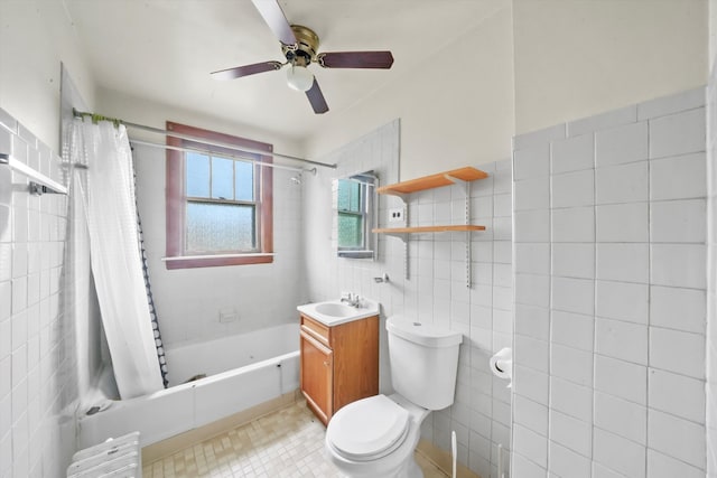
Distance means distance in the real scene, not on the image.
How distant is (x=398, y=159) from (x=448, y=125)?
0.40 metres

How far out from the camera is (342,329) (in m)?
1.73

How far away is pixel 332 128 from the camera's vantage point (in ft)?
8.08

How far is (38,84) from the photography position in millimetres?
1004

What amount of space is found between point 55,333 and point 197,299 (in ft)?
4.19

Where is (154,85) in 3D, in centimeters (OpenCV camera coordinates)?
(-151, -114, 194)

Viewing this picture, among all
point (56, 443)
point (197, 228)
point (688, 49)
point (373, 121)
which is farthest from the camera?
point (197, 228)

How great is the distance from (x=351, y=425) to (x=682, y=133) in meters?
1.62

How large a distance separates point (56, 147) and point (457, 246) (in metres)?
2.02

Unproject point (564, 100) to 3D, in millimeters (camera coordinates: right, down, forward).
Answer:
(708, -479, 902)

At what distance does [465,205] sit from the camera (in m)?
1.43

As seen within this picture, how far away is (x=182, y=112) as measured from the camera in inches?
90.5

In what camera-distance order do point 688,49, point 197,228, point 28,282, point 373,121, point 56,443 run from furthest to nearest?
point 197,228, point 373,121, point 56,443, point 28,282, point 688,49

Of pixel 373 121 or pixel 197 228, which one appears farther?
pixel 197 228

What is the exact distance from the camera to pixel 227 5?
4.10 feet

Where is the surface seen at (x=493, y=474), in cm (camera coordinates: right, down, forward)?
(67, 117, 130)

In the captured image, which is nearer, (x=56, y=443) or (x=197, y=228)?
(x=56, y=443)

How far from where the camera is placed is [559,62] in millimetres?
911

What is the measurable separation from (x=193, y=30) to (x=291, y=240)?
1904mm

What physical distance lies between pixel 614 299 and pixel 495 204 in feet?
2.08

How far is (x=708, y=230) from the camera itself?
0.66 meters

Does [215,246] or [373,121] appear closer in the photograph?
[373,121]

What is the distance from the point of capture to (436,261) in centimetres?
158
